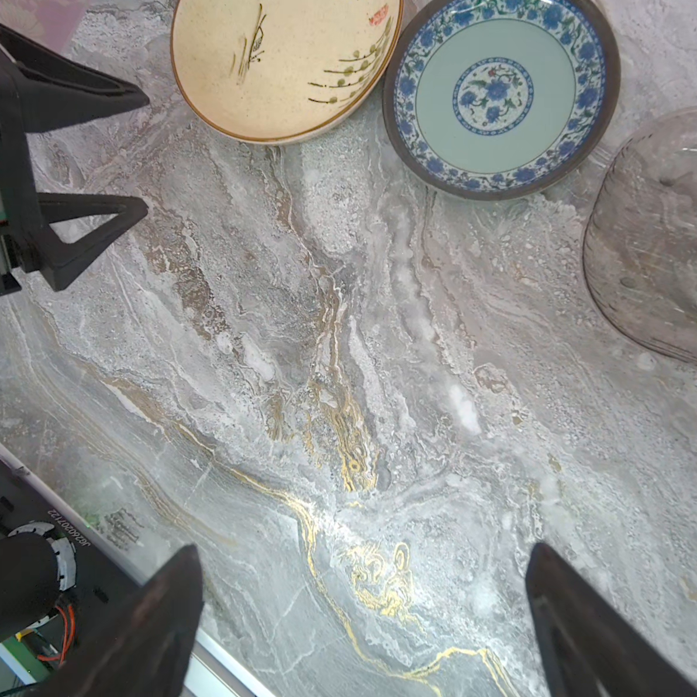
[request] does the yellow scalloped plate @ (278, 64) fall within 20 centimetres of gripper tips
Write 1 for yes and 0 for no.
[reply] 0
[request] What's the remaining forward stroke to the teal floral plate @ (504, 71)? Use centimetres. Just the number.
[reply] 26.5
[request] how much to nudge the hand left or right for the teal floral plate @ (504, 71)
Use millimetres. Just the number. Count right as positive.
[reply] 104
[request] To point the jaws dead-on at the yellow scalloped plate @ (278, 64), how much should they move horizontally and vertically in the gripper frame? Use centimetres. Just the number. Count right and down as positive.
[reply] -6.2, -13.1
